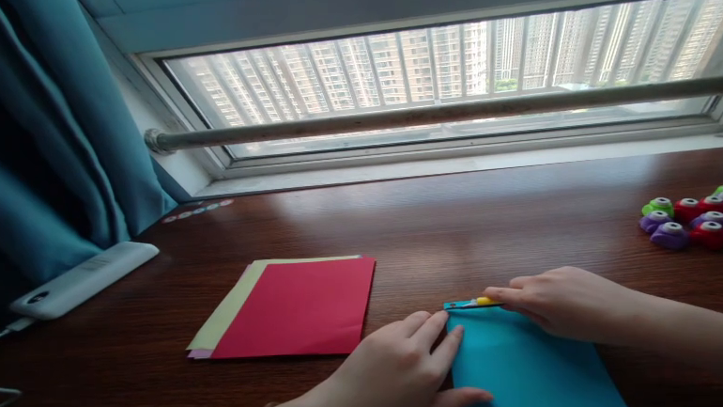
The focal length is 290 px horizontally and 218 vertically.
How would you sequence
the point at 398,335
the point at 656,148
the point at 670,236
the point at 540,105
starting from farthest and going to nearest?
the point at 656,148 → the point at 540,105 → the point at 670,236 → the point at 398,335

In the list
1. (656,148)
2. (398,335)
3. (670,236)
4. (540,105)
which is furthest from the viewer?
(656,148)

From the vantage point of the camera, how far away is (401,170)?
638mm

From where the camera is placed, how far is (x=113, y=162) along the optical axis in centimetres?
50.5

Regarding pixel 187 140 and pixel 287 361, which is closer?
pixel 287 361

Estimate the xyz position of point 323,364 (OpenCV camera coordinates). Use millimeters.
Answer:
(-33, 196, 273)

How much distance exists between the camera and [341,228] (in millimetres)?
486

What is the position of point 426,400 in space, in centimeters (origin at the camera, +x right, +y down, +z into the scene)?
(4.5, 18.1, 19.0)

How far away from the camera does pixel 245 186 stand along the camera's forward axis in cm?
71.0

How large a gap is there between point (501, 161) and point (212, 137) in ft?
1.884

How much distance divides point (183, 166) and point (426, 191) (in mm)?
526

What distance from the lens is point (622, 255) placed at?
0.287 meters

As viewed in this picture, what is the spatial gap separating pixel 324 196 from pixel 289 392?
0.418 meters

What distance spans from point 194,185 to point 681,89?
0.953 m

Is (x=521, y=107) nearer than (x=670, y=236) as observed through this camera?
No

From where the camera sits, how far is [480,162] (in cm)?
60.9

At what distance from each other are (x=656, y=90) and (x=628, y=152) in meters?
0.185

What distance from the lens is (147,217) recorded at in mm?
605

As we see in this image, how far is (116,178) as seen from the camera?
1.713 feet

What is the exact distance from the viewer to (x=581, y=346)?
21.1cm

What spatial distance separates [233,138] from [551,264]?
598 mm

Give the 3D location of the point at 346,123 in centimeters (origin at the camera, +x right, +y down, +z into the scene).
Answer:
(-2.1, -18.9, 54.5)

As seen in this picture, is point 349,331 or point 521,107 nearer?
point 349,331
